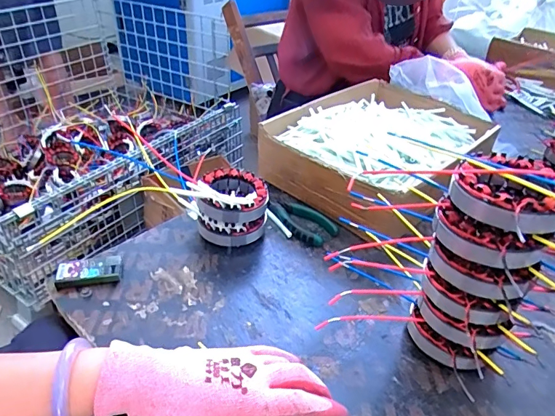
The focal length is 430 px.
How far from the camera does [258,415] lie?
0.30m

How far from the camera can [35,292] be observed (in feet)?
3.43

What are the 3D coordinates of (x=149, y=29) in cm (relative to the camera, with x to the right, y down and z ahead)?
(-43.2, -60.2, 145.9)

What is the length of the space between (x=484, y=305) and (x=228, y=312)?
9.63 inches

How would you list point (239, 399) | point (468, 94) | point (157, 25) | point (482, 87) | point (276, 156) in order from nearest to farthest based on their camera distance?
point (239, 399) → point (276, 156) → point (468, 94) → point (482, 87) → point (157, 25)

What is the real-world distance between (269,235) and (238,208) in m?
0.08

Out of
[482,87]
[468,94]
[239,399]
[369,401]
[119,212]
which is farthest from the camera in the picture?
[119,212]

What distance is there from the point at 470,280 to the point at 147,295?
1.052ft

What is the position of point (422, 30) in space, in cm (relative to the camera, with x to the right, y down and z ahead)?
(35.1, -43.0, 104.9)

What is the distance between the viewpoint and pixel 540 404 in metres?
0.40

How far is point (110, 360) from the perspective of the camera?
11.67 inches

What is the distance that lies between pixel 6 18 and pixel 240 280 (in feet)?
4.50

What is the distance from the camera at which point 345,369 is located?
411 mm

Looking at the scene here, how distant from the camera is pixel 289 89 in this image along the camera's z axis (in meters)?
1.10

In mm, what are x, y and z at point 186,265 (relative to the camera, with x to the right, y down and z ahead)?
(-106, 67, 505)

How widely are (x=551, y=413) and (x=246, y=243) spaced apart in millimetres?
348

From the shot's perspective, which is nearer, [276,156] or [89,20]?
[276,156]

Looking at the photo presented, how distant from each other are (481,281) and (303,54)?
789mm

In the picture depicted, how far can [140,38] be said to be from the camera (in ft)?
4.88

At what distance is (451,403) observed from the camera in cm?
39.0

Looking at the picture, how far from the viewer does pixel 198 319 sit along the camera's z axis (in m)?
0.45

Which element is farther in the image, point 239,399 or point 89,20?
point 89,20

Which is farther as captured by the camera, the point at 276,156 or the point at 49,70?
the point at 49,70
